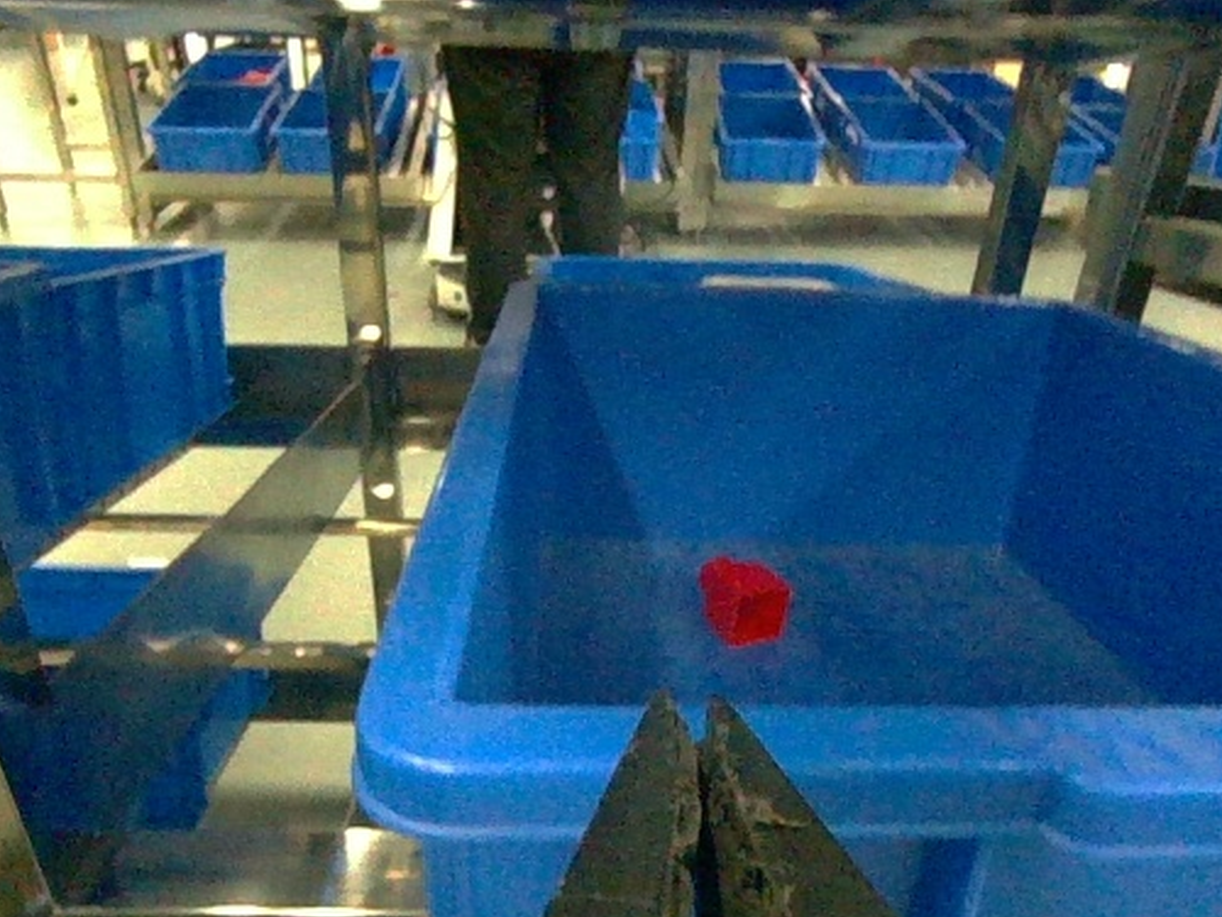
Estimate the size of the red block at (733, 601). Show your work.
Actual size ≈ 5.0 cm
Edges: (702, 601), (790, 601)
Size in pixels = 790 - 702 = 88 px
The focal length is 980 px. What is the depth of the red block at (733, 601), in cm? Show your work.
Depth = focal length · actual size / size in pixels = 980 · 5.0 / 88 = 55.7 cm
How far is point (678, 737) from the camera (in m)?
0.09
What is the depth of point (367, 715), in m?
0.17
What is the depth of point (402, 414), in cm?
103.5
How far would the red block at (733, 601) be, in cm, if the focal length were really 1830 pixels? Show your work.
Depth = focal length · actual size / size in pixels = 1830 · 5.0 / 88 = 104.0 cm
